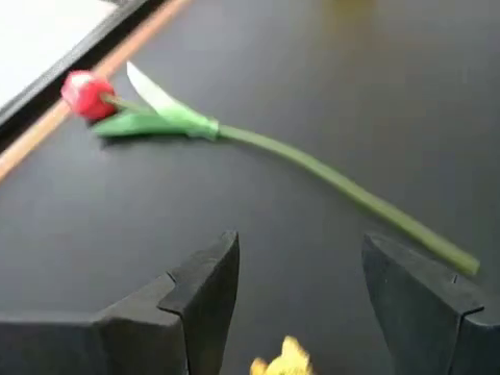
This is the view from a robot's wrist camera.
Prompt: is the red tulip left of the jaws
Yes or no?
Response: yes

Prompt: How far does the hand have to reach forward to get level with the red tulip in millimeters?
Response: around 171 mm

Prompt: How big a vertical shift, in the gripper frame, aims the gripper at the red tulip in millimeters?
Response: 37 mm up

